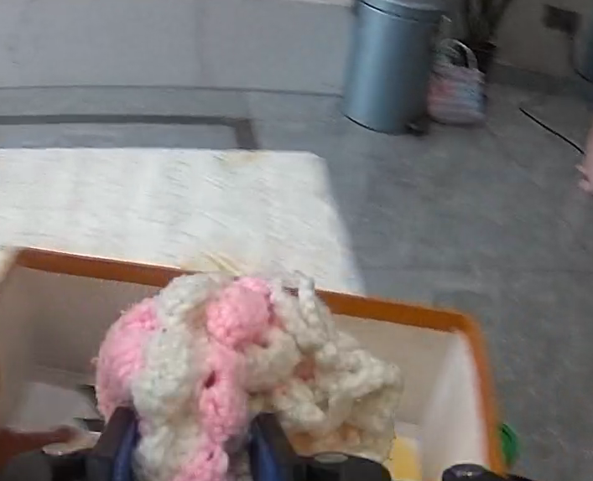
1. Give me the range from the camera to the spot at pixel (63,318). Report lengths in metres.
0.41
2. Report the point-to-point distance between the spot at pixel (122,50) and the spot at pixel (85,86). Report lengths in metres.
0.17
3. For this image, determine the depth of the spot at pixel (99,125). Report lengths in metres.
1.71
4. I want the one farther from the camera, the spot at pixel (586,324) or the spot at pixel (123,118).
spot at pixel (123,118)
5. the depth at the spot at pixel (85,86) (metres)?
1.86
6. Looking at this photo, what's the depth of the spot at pixel (447,200) (metres)?
1.62
7. What's the as-the-crow-flies distance from the spot at pixel (123,118) to the spot at pixel (99,125) (metres)?
0.08
